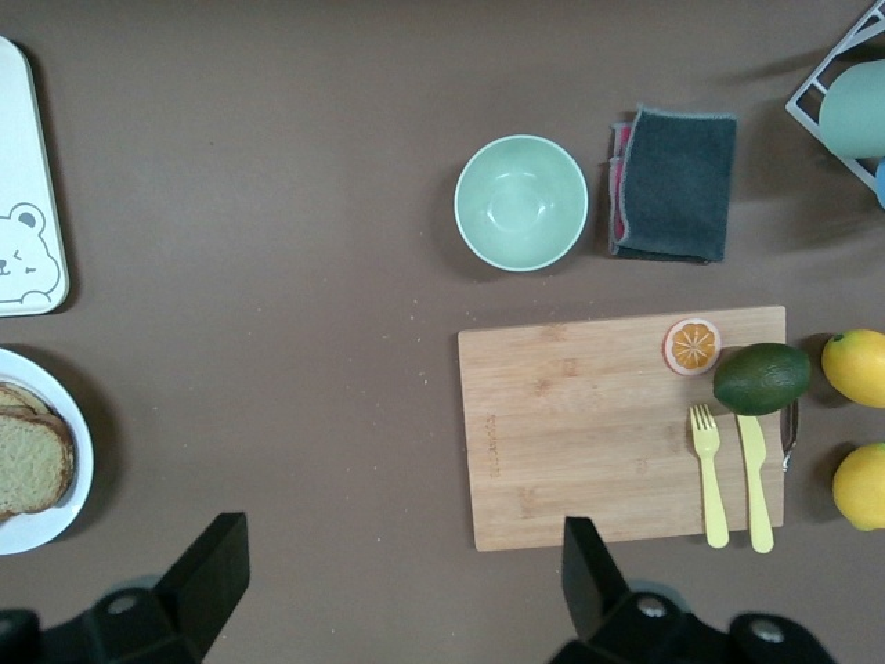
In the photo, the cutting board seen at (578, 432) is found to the right of the gripper.
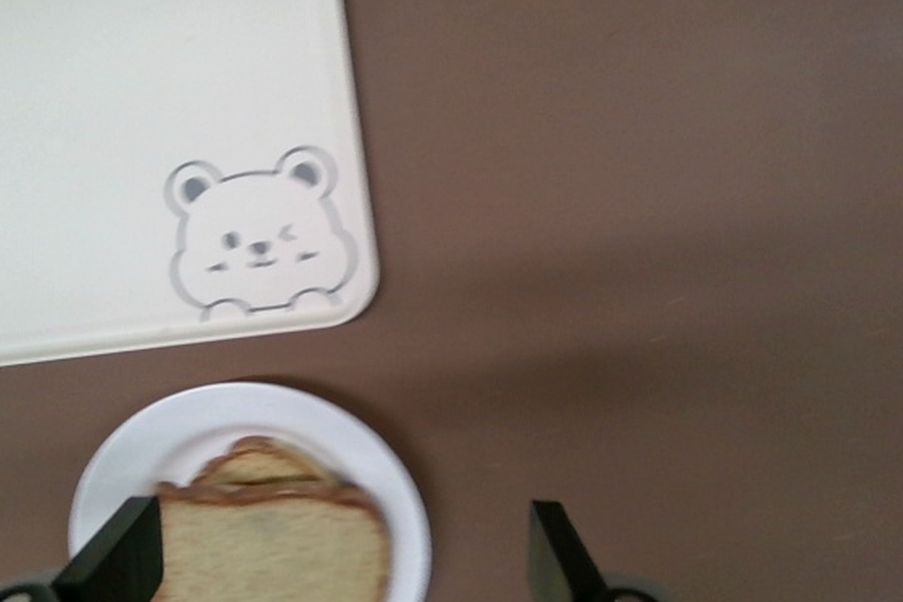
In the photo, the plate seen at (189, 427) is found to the left of the gripper.
